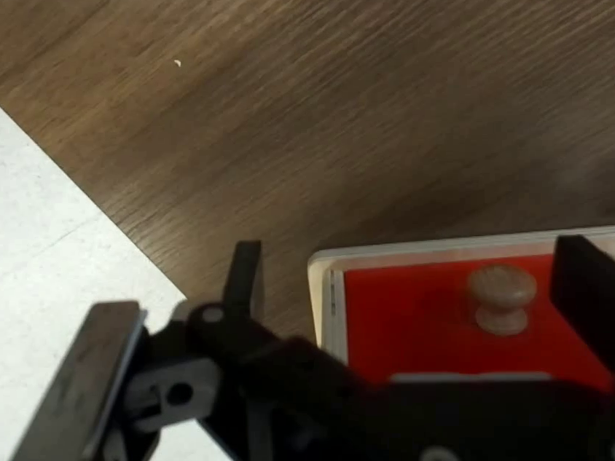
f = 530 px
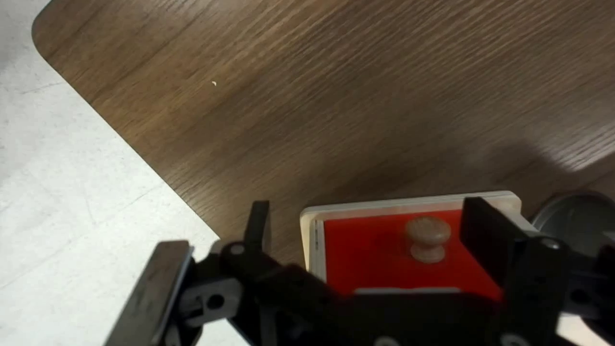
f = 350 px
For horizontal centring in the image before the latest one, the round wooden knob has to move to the left.
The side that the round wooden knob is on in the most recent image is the right.
